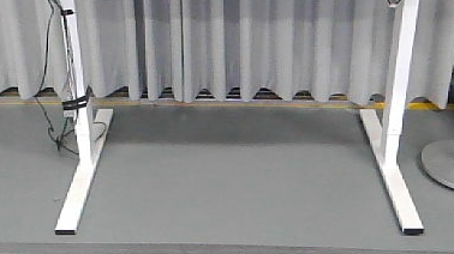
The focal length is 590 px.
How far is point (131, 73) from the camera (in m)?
2.425
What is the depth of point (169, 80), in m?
2.461
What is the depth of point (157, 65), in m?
2.389
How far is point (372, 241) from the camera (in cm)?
178.6
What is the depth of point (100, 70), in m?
2.389
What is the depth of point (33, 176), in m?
2.076
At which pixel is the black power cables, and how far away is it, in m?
(72, 94), 1.909 m
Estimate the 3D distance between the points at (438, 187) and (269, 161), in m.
0.591
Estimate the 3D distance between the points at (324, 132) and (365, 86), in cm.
25.4
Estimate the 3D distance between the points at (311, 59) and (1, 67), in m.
1.311
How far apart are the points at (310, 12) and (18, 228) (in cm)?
129.5
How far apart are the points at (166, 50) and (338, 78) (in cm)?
71.2
